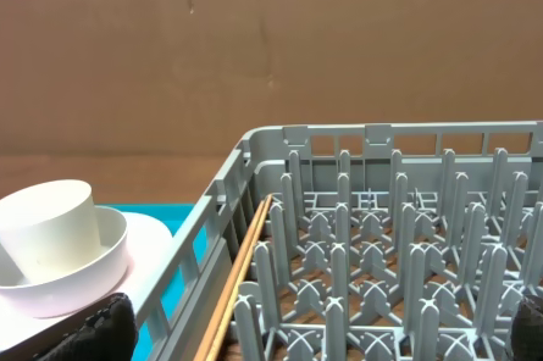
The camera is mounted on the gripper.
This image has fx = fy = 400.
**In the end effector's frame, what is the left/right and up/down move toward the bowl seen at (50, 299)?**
Left by 0.218m, down by 0.153m.

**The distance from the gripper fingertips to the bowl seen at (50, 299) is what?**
0.316m.

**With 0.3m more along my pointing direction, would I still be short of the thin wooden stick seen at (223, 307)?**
No.

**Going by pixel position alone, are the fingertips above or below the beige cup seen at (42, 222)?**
Below.

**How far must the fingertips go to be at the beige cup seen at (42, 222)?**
0.303m.

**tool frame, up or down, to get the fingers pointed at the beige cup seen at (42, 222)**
Down.

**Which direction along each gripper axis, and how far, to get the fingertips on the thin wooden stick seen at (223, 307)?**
Left by 0.078m, down by 0.155m, forward by 0.164m.

